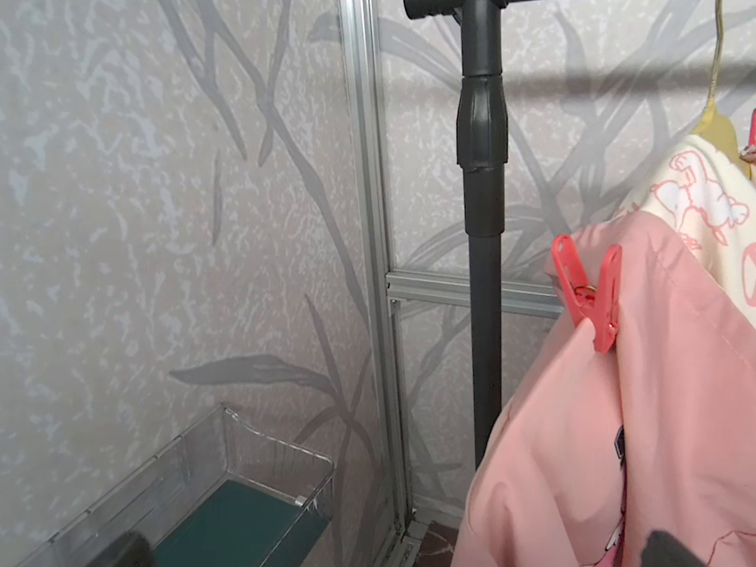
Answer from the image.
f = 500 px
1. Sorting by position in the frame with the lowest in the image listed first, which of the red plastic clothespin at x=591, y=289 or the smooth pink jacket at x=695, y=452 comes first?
The smooth pink jacket
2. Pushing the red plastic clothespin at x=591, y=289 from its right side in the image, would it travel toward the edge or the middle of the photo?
The middle
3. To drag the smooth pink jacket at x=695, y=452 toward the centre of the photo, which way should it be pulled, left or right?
Left
